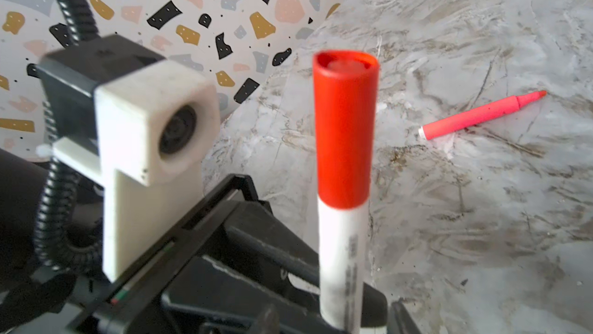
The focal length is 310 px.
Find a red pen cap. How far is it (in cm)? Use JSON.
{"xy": [346, 72], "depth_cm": 7.2}
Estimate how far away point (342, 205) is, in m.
0.089
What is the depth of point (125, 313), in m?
0.113
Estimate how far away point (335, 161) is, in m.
0.082
